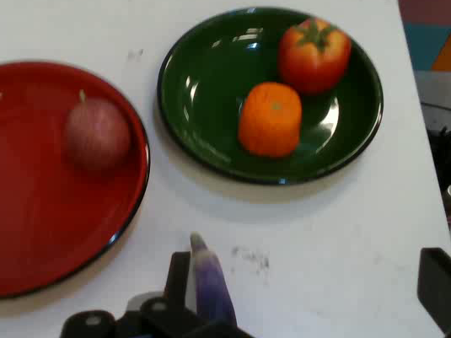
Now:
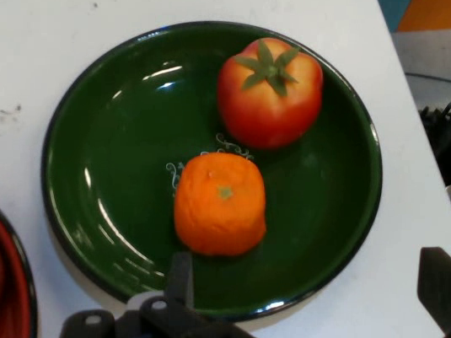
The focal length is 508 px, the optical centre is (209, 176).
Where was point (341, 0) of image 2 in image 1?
[373, 9]
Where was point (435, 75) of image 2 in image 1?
out of view
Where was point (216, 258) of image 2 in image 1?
[263, 156]
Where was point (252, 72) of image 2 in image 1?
[303, 35]
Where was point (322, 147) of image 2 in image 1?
[345, 99]
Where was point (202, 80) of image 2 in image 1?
[267, 49]
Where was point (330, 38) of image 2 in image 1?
[361, 33]
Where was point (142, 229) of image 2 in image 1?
[216, 134]
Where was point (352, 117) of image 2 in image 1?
[368, 79]
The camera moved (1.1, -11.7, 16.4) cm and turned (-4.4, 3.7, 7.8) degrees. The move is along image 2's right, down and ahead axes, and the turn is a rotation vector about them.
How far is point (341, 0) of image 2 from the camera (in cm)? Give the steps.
Match in image 1: (373, 9)
Lens distortion: small
With the camera's turn undone = (373, 9) rotated by (4.4, -3.7, -7.8) degrees = (315, -51)
Shift in y = -51 - 0 = -51 px
Pixels from centre = -51 - 176 = -227 px
Depth = (focal length · move down - pixels from centre · move ahead) / shift = (508 · (-11.7) - (-227) · 16.4) / (-51) = (-5943.6 - (-3722.8)) / (-51) = -2220.8 / (-51) = 43.5 cm
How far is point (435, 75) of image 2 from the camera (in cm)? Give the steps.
Match in image 1: out of view, so can't triangulate
Depth ≈ 112.1 cm
